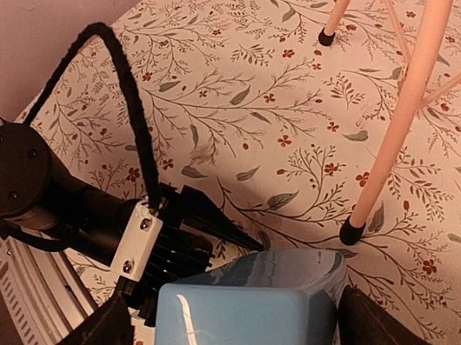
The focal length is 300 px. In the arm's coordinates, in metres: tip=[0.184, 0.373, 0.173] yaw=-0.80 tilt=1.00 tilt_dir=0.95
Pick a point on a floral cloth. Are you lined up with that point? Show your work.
Floral cloth: pixel (268, 120)
Going straight down, the gripper lands at: (235, 309)
Offset right in the image ~ -0.001 m
Offset up in the image ~ 0.200 m
Image right, in the arm's axes = (cos(yaw), sin(yaw)) = (cos(-0.80), sin(-0.80)) = (0.697, -0.717)
Image up, in the arm's axes = (-sin(yaw), cos(yaw)) = (0.717, 0.697)
Move = offset right * image right + offset up * image up = -0.001 * (0.697, -0.717) + 0.200 * (0.717, 0.697) = (0.143, 0.140) m
New position = tip + move = (0.184, 0.373) + (0.143, 0.140) = (0.327, 0.513) m
Length of the move = sqrt(0.143**2 + 0.140**2) = 0.200 m
Lined up (within 0.02 m)? 0.200 >= 0.02, so no
